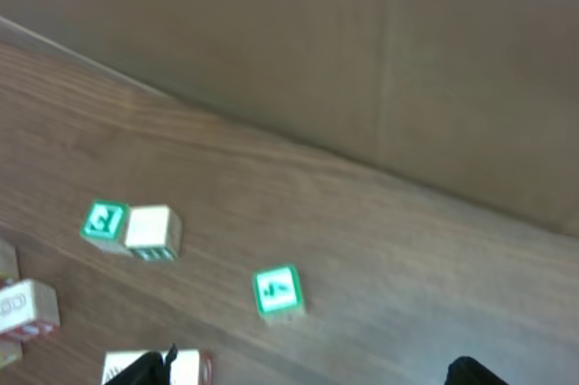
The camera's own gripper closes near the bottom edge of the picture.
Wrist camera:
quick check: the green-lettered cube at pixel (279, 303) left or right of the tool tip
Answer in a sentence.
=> Relative to my fingers, the green-lettered cube at pixel (279, 303) is on my left.
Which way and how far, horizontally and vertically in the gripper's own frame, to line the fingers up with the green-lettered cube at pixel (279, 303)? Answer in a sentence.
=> To line the gripper up with the green-lettered cube at pixel (279, 303) in its own frame, it should move 28 millimetres to the left and 106 millimetres down.
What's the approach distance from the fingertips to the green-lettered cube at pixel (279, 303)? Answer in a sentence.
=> Projected onto the approach axis, the distance from the fingertips to the green-lettered cube at pixel (279, 303) comes to 173 millimetres.
